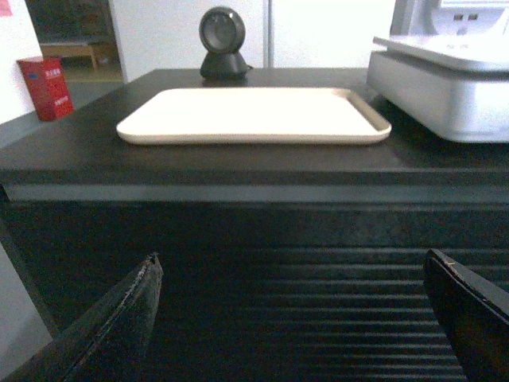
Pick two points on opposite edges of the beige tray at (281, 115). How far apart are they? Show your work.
True size ≈ 31.0 cm
Opposite edges: (129, 115), (379, 115)
Size in pixels = 379 − 129 = 250 px
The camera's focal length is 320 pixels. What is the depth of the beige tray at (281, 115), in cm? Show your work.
Distance = focal length × true size ÷ size in pixels = 320 × 31.0 ÷ 250 = 39.7 cm
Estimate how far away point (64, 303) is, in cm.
36.8
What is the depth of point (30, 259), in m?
0.34
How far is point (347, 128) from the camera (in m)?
0.38
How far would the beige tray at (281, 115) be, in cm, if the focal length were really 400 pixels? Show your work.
Distance = focal length × true size ÷ size in pixels = 400 × 31.0 ÷ 250 = 49.6 cm
